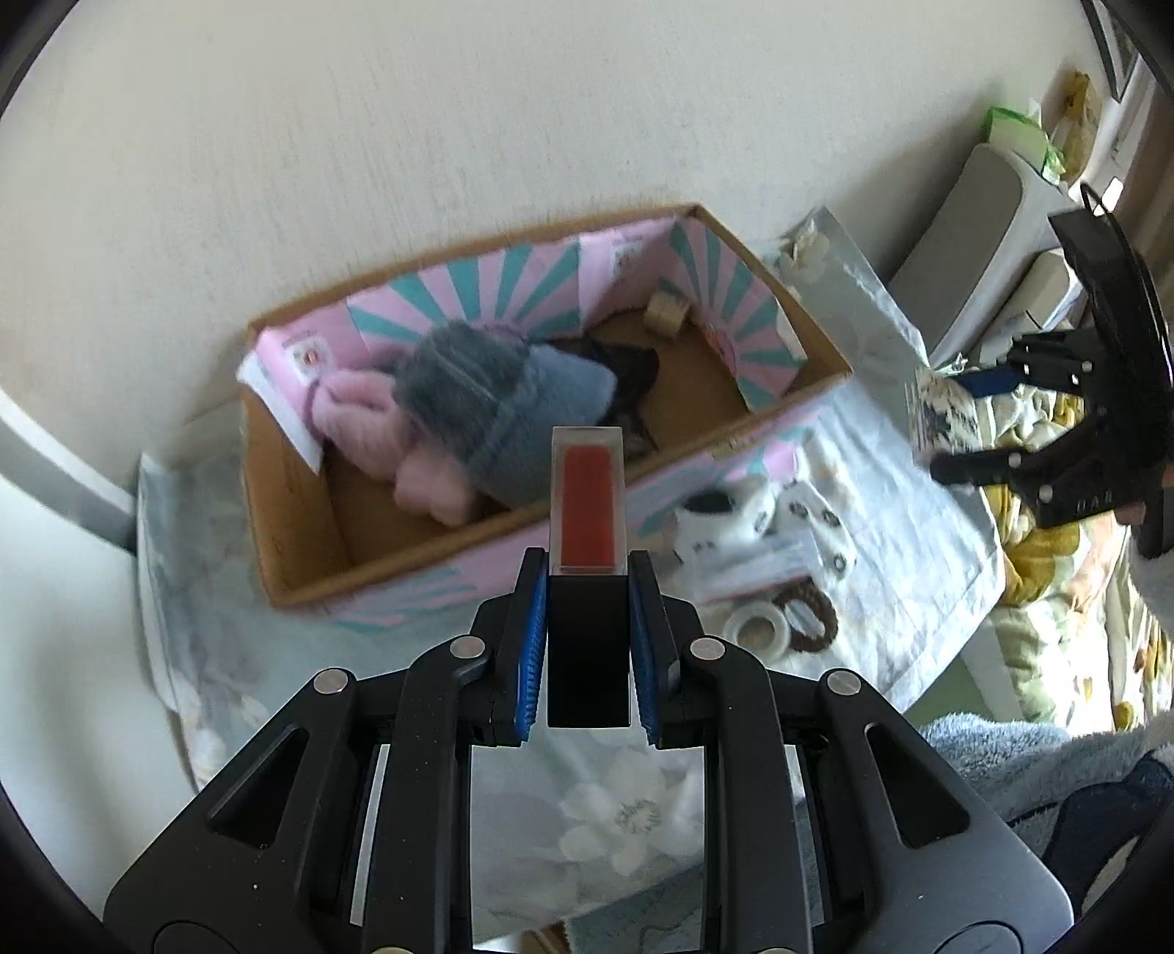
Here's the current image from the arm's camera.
Q: width of the black-and-red stamp box near (588, 514)?
1: 0.7 in
2: 1.3 in
3: 2.1 in
A: 1
Q: What's the depth to the tape roll near (756, 628)?
1: 38.3 in
2: 10.1 in
3: 15.7 in
4: 24.5 in
A: 2
Q: Give me the direct distance from the small roll near (666, 316) to the open cardboard box near (309, 529).
1: 6.3 in
2: 3.6 in
3: 11.1 in
A: 3
Q: Give me the depth of the pale floral cloth.
1: 4.5 in
2: 2.5 in
3: 8.3 in
A: 3
Q: Okay, the black-and-red stamp box near (588, 514) versus the open cardboard box near (309, 529): which one's closer to the camera?
1: the black-and-red stamp box
2: the open cardboard box
A: 1
